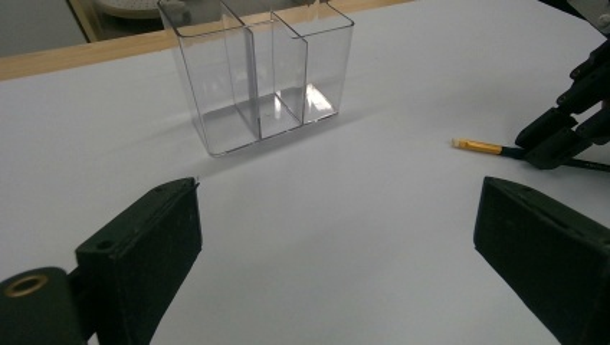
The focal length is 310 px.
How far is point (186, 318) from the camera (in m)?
0.174
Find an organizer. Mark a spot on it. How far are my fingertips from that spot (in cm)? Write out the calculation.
Where the fingertips would meet: at (331, 193), depth ~ 11.4 cm
Organizer: at (261, 52), depth ~ 20.9 cm
Ahead = object depth - fingertip depth = 20.9 - 11.4 = 9.5 cm
Right of the fingertips ~ -3.9 cm
Down from the fingertips ~ -8.8 cm
Distance = sqrt(ahead**2 + right**2 + down**2) = sqrt(9.5**2 + (-3.9)**2 + (-8.8)**2) = 13.5 cm
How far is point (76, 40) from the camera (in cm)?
112.8
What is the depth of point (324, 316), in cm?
17.8
